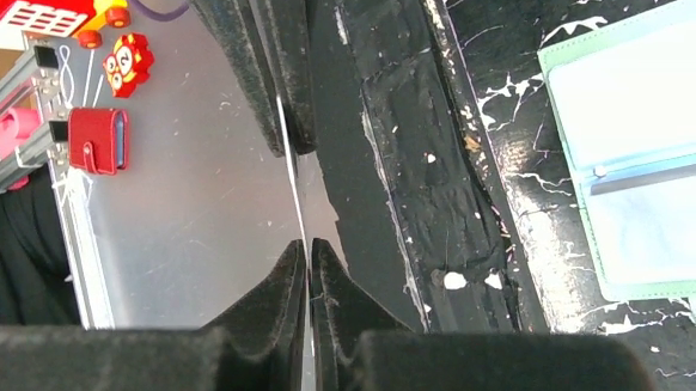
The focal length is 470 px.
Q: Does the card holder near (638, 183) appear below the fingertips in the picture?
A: No
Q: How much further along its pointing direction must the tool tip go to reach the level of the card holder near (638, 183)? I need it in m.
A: 0.090 meters
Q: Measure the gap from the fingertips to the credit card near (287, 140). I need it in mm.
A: 46 millimeters
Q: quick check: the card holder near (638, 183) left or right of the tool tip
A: Right
